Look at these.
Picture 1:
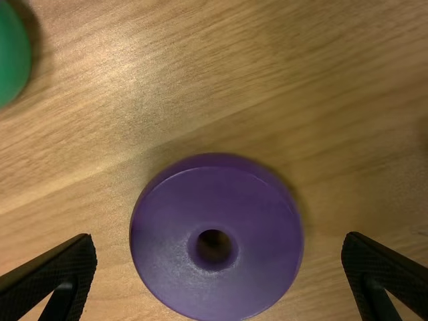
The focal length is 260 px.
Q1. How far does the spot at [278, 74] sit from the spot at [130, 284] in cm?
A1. Estimated: 13.0 cm.

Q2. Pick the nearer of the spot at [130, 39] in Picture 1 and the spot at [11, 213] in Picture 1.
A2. The closer one is the spot at [130, 39] in Picture 1.

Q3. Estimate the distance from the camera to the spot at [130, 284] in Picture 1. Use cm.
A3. 13.9 cm.

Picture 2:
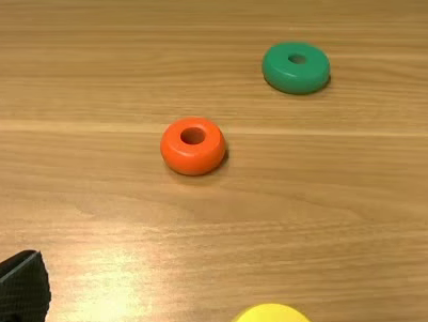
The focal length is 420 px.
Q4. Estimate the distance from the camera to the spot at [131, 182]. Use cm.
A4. Roughly 27.6 cm from the viewpoint.

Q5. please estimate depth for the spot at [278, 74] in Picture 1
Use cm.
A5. It's 11.4 cm away.

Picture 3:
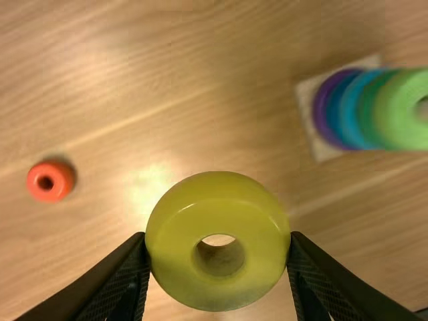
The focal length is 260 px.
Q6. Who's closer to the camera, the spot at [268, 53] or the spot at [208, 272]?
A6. Going with the spot at [208, 272].

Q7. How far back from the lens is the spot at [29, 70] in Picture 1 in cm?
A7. Estimated at 11.8 cm.

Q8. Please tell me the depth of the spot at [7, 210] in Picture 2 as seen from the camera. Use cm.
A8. The spot at [7, 210] in Picture 2 sits about 26.1 cm away.

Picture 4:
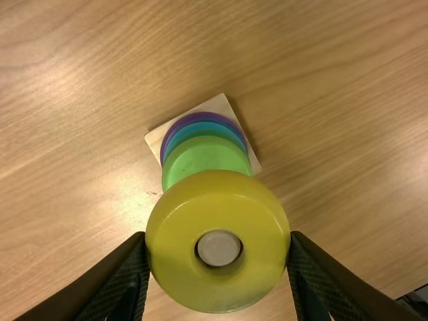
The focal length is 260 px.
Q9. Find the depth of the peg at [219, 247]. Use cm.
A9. 8.4 cm, roughly.

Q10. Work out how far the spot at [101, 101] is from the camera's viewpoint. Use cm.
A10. It's roughly 24.8 cm from the lens.

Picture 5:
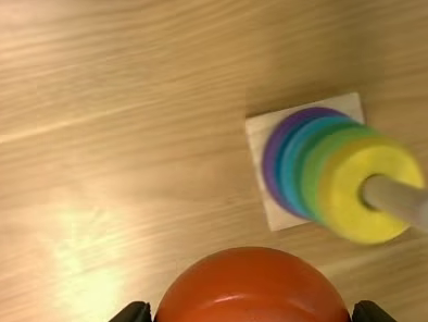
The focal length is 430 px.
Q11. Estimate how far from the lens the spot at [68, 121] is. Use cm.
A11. Depth: 31.4 cm.

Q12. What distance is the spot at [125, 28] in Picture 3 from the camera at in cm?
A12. About 25.5 cm.

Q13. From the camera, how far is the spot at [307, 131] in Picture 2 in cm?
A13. It's 31.1 cm away.

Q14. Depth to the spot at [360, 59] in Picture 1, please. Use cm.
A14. Estimated at 11.0 cm.

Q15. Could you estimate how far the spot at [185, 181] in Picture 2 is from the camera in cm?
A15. Looks like 27.7 cm.

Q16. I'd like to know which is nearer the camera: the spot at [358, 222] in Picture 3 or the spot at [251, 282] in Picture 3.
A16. Closer: the spot at [251, 282] in Picture 3

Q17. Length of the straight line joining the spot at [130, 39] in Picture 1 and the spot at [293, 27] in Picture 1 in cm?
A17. That's roughly 7.1 cm.

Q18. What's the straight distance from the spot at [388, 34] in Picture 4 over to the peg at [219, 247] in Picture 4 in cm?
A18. Looks like 29.0 cm.

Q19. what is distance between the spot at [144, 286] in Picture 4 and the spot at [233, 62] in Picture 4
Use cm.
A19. Around 22.2 cm, point to point.

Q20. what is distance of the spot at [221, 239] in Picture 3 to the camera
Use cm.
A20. Roughly 29.8 cm.

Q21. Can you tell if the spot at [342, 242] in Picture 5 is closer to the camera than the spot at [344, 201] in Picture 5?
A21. no

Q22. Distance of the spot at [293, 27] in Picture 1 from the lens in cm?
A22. That's 11.0 cm.

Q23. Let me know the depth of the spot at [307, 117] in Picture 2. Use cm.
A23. The spot at [307, 117] in Picture 2 sits about 32.3 cm away.

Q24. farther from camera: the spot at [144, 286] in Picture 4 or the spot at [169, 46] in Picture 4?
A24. The spot at [169, 46] in Picture 4 is further away.

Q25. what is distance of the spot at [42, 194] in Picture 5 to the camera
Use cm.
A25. That's 31.9 cm.

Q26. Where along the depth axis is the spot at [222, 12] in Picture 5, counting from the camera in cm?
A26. The depth is 30.8 cm.

